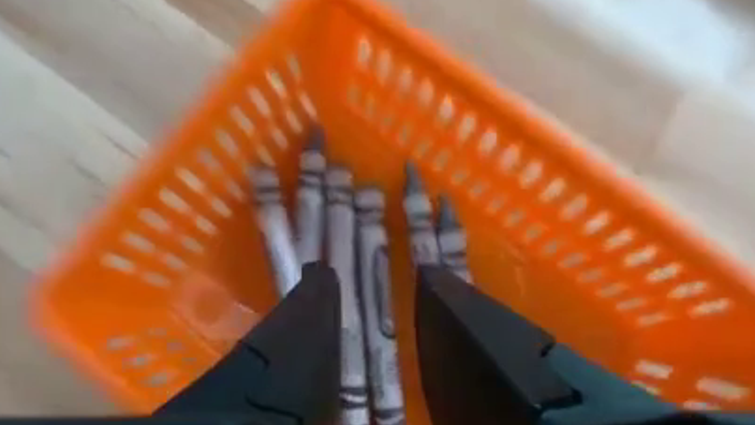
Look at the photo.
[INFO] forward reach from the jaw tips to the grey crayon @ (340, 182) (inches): 3.4
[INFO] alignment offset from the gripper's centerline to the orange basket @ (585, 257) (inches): 2.5 to the right, 1.0 down
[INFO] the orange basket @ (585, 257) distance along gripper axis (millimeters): 61
